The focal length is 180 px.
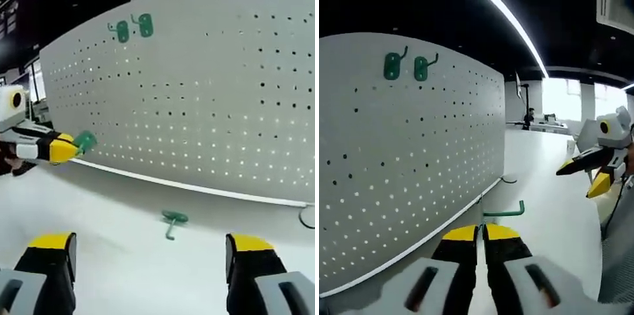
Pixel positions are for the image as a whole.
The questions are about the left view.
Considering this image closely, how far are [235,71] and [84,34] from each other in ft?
1.065

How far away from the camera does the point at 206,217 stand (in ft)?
0.962

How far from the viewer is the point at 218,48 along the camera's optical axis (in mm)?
229

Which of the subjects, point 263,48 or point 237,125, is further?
point 237,125

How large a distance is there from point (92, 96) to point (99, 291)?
0.382m

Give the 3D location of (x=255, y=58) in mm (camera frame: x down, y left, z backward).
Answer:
(-139, -143, -209)

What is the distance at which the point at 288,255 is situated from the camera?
0.614 feet

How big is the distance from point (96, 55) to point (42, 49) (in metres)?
0.259

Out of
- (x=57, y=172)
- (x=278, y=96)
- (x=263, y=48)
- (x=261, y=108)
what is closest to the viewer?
(x=263, y=48)

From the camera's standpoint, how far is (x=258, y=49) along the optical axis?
201 millimetres

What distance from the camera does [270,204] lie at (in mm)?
290

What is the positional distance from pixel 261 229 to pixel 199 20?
336 mm

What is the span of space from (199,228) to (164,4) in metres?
0.367

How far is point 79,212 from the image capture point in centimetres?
33.0

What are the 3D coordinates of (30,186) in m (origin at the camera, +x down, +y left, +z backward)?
(0.085, 0.356, -0.428)

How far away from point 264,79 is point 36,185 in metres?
0.570

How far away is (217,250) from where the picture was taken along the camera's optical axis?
228 millimetres

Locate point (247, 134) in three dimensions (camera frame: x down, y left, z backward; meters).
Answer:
(-0.035, -0.144, -0.267)

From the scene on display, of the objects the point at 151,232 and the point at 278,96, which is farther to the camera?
the point at 151,232

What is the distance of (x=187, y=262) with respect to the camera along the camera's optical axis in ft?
0.716

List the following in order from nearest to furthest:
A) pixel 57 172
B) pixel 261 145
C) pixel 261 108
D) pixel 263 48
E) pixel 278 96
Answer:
pixel 263 48 < pixel 278 96 < pixel 261 108 < pixel 261 145 < pixel 57 172

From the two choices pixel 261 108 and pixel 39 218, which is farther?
pixel 39 218

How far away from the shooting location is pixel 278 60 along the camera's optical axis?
0.634 feet
